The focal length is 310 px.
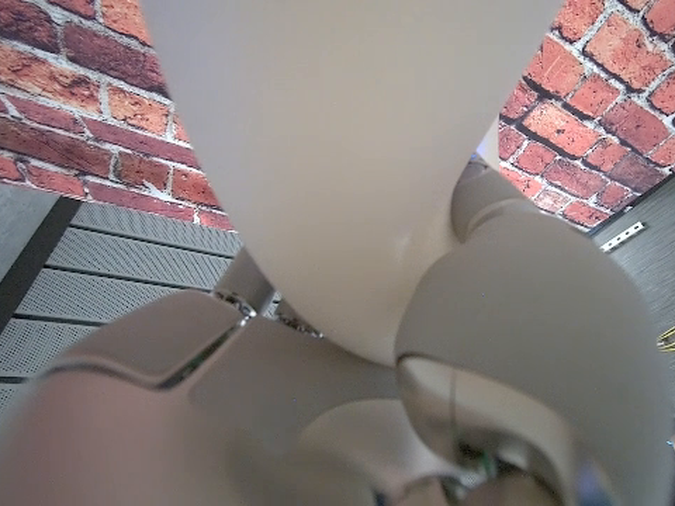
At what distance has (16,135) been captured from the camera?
1.983ft

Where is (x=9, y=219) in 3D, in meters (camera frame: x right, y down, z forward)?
(-1.124, -0.102, 1.215)

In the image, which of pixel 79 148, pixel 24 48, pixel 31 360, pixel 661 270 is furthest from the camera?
pixel 661 270

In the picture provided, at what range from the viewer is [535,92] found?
1.763 ft

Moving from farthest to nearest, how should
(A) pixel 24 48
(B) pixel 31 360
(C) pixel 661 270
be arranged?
1. (C) pixel 661 270
2. (B) pixel 31 360
3. (A) pixel 24 48

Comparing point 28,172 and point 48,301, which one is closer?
point 28,172

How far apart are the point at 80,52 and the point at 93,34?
3.8 cm

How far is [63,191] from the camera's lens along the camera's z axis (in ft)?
2.199

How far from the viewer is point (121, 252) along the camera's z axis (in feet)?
4.756

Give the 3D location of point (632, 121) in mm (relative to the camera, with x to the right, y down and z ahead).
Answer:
(594, -245, 577)

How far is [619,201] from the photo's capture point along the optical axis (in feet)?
2.415

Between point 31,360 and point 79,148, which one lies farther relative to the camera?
point 31,360

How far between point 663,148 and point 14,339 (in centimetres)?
191.0

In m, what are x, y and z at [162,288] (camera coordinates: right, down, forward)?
(-0.736, 0.145, 1.417)

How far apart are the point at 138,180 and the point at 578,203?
3.298 feet

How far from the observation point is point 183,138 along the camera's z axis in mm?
608

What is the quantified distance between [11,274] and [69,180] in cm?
91.4

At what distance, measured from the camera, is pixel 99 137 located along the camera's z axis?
609mm

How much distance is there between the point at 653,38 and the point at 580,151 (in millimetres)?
196

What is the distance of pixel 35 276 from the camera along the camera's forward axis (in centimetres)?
128.2

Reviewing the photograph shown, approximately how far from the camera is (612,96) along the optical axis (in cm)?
54.2

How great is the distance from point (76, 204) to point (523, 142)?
175.0cm
